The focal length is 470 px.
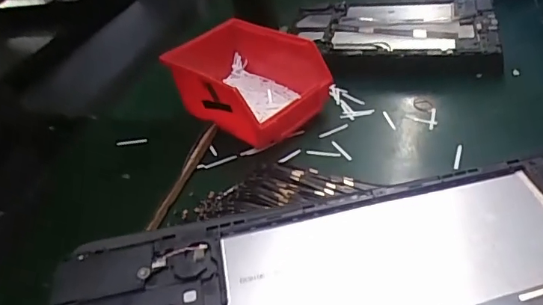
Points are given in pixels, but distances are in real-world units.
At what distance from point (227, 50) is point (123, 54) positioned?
567 mm

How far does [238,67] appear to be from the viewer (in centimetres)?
55.1

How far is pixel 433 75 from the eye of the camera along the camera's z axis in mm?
503

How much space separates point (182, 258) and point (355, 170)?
0.26 m

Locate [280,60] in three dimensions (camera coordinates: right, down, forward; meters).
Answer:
(0.010, -0.098, 0.503)

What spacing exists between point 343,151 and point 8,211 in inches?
11.39

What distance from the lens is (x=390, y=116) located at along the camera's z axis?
47.0cm

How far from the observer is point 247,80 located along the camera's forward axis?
54.2 cm

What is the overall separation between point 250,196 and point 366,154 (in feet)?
0.38

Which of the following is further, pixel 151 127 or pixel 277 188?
pixel 151 127

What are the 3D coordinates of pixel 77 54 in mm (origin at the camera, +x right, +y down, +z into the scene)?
(-419, -212, 1022)

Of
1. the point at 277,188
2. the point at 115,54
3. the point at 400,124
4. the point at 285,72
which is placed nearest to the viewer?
the point at 277,188

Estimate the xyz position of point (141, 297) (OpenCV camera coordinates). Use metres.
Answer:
(-0.048, 0.054, 0.176)

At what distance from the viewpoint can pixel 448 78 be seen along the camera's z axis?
0.50 m

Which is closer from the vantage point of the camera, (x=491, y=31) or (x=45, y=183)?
(x=45, y=183)

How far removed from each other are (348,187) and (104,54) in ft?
2.60

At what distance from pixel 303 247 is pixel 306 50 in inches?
11.97

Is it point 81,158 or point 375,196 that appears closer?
point 375,196

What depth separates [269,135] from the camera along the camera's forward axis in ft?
1.43

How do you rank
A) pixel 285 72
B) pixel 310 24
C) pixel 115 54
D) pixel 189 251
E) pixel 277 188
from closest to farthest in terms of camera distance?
pixel 189 251 < pixel 277 188 < pixel 285 72 < pixel 310 24 < pixel 115 54

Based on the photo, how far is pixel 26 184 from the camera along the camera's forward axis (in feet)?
1.31

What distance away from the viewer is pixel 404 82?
19.99 inches

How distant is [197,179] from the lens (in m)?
0.43
